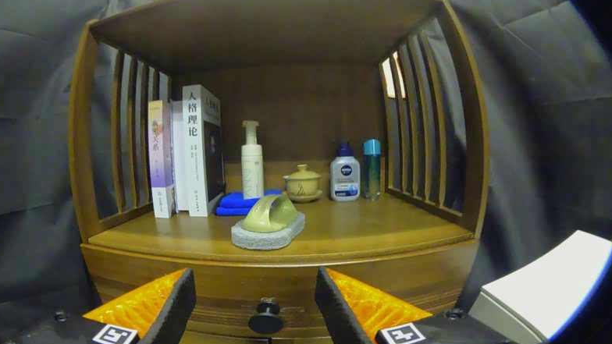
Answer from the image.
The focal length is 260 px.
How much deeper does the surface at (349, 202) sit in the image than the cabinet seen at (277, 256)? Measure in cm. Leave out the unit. 26.2
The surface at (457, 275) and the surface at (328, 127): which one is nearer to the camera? surface at (457, 275)
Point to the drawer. (261, 291)
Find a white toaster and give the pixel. No white toaster in this image
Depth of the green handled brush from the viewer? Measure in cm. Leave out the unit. 29.4
